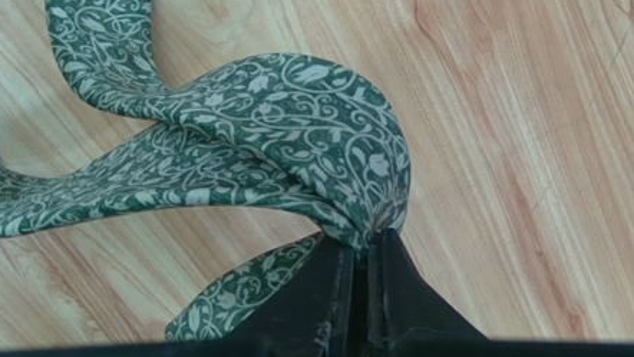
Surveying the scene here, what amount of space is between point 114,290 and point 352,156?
0.525 ft

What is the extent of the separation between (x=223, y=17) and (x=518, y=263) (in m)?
0.20

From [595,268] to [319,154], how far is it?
27.2 cm

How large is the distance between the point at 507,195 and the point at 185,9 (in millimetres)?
185

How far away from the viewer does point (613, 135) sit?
33.4 cm

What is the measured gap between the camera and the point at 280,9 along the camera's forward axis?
0.26 metres

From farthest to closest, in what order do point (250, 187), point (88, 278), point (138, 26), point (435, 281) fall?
point (435, 281) → point (88, 278) → point (138, 26) → point (250, 187)

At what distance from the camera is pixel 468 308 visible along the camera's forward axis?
0.33m

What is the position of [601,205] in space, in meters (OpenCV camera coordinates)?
(0.164, 0.016, 0.344)

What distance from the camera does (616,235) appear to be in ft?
1.16

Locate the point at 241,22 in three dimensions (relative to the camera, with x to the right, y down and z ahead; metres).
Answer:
(-0.030, -0.064, 0.255)

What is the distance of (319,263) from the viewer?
0.11 meters

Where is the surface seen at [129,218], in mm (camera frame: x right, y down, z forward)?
(-76, 16, 260)

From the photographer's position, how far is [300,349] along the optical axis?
76mm

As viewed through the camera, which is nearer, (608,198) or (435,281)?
(435,281)

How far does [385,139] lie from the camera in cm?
15.4

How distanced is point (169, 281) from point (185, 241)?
19mm

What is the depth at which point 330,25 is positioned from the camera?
0.875 feet

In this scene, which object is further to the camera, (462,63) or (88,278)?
(462,63)

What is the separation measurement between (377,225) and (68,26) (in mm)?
155

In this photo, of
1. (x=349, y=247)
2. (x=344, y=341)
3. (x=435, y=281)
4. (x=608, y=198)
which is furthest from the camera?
(x=608, y=198)

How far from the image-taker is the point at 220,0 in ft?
0.82

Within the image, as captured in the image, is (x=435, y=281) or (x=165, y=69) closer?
(x=165, y=69)
